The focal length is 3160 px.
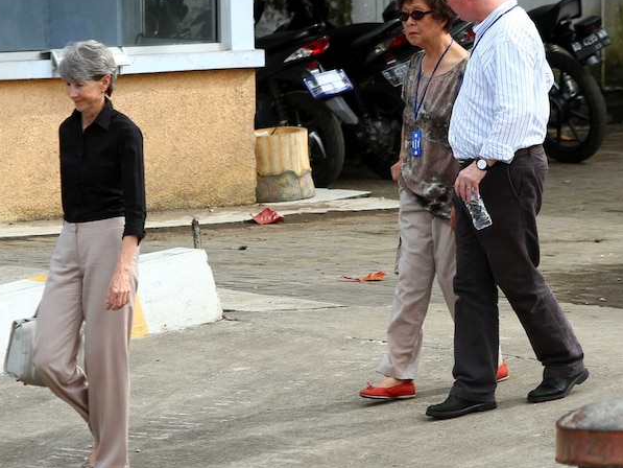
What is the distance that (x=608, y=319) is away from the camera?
15.2m

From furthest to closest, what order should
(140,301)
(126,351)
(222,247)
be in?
1. (222,247)
2. (140,301)
3. (126,351)

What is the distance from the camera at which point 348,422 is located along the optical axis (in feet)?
38.2

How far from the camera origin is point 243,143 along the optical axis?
76.3 ft

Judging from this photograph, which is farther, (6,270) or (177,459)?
(6,270)

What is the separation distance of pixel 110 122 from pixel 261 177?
13371 millimetres

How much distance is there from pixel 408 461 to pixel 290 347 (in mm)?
3546

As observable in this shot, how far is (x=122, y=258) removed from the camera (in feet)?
33.2

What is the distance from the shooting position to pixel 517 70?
10907mm

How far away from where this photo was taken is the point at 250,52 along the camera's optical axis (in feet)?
75.8

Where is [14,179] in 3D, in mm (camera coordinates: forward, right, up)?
(21491, -2021, 372)

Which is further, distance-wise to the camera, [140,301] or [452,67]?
[140,301]

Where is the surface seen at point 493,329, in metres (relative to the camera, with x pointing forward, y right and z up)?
(11.48, 0.66, -0.35)

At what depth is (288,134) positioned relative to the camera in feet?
77.4

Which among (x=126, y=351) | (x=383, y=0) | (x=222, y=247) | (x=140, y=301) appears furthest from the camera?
(x=383, y=0)

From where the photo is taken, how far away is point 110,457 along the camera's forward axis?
1033 centimetres

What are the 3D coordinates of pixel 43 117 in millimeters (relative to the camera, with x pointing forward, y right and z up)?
(21568, -1829, 793)

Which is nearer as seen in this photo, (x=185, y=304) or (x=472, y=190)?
(x=472, y=190)

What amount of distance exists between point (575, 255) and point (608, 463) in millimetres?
12847

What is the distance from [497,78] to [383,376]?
1963mm

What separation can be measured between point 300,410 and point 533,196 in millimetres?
1504

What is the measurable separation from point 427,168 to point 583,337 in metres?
2.37

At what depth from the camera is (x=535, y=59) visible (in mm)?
11102
